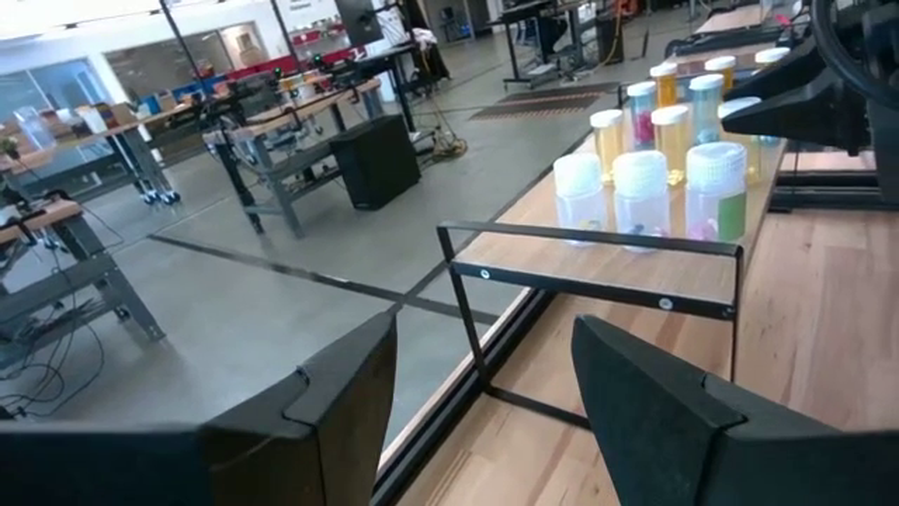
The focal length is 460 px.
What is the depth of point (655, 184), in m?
0.284
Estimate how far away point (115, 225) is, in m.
4.025
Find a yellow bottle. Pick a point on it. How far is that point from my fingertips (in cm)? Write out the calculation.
Where the fingertips would meet: at (494, 336), depth ≈ 11.0 cm
Yellow bottle: at (669, 117), depth ≈ 34.9 cm
Ahead = object depth − fingertip depth = 34.9 − 11.0 = 23.9 cm
Right of the fingertips ≈ 15.7 cm
Down from the fingertips ≈ -12.7 cm
Total distance = √(ahead² + right² + down²) = √(23.9² + 15.7² + (-12.7)²) = 31.3 cm
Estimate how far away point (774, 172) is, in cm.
34.9
